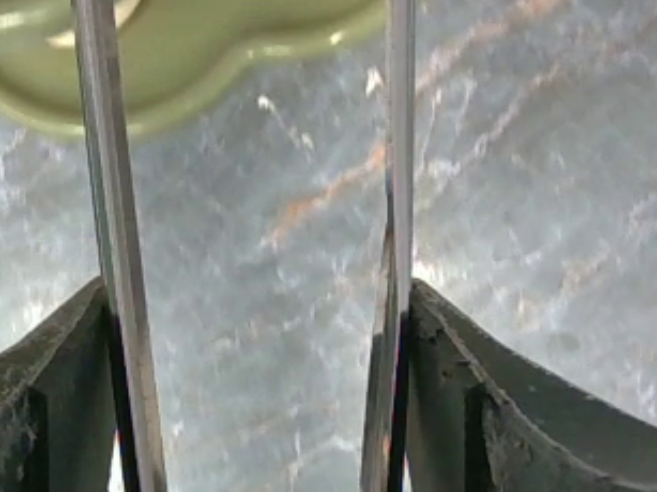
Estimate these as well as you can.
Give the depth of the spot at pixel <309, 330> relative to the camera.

~37.3 cm

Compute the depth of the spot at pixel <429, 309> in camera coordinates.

~12.8 cm

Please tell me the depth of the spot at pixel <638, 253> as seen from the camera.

~36.8 cm

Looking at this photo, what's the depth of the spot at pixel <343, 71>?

~36.5 cm

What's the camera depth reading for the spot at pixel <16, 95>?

~35.5 cm

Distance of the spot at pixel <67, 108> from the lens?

~35.4 cm

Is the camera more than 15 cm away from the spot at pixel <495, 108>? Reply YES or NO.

YES

